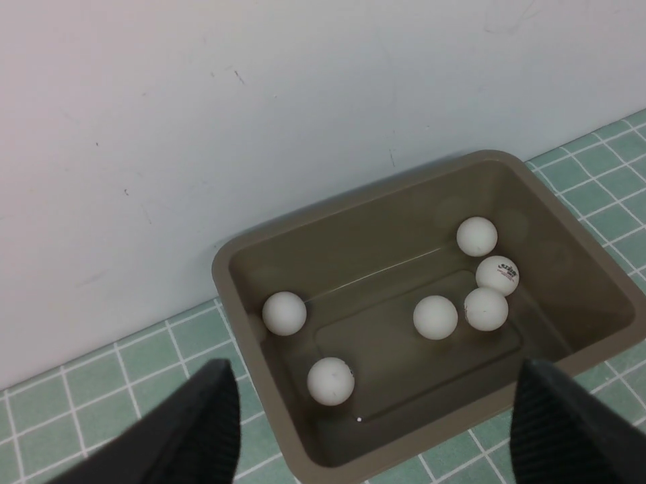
The distance between the lens and the spot at pixel column 433, row 172 is 55.3 cm.
The distance between the lens and the spot at pixel column 269, row 392 is 43.5 cm.
The distance between the lens and the spot at pixel column 114, row 433 is 51.4 cm.
